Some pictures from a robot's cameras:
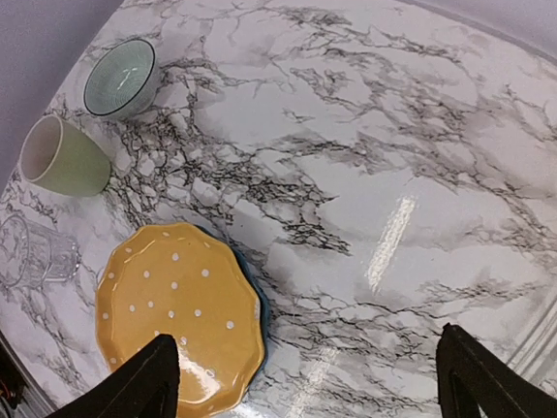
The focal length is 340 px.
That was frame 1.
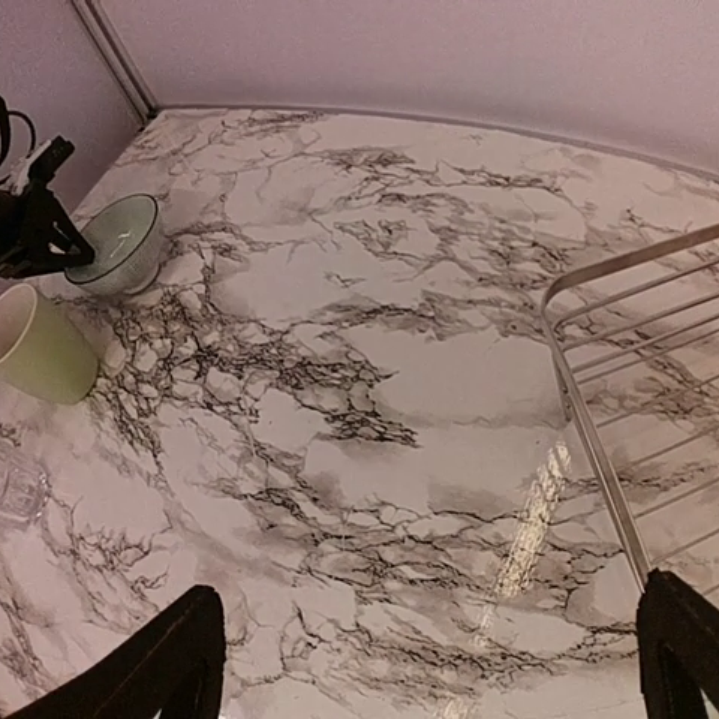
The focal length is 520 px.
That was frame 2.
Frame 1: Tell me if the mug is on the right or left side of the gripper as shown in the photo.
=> left
